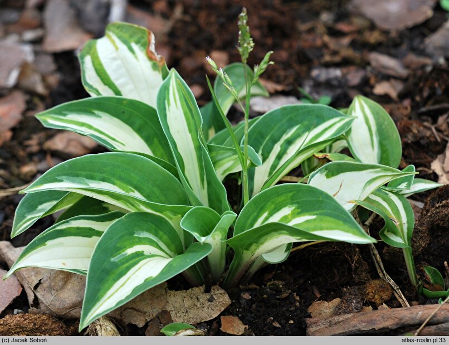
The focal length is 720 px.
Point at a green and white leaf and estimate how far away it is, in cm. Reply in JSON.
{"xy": [288, 224], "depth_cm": 38.3}
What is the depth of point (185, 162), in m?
0.448
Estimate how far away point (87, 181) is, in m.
0.412
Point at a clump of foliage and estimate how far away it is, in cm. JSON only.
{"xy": [190, 168], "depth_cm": 45.0}
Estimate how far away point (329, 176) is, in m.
0.421
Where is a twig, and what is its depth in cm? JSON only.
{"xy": [381, 265], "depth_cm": 45.4}
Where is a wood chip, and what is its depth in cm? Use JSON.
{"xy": [232, 325], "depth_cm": 43.4}
